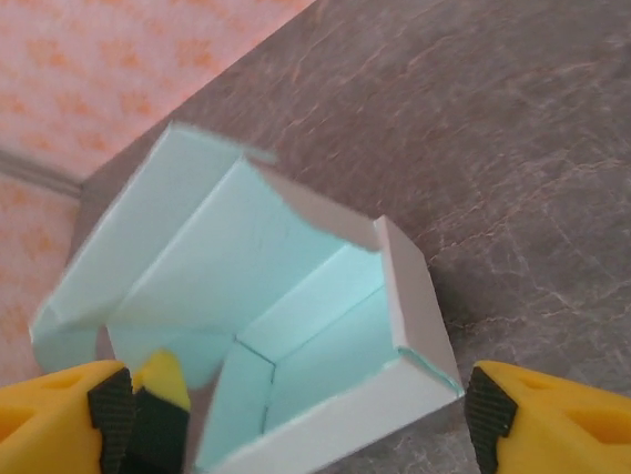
Horizontally, the light blue paper box blank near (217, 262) is offset from the gripper to the left.
Along the gripper's pointing direction, the light blue paper box blank lies ahead of the fingertips by 143 millimetres.
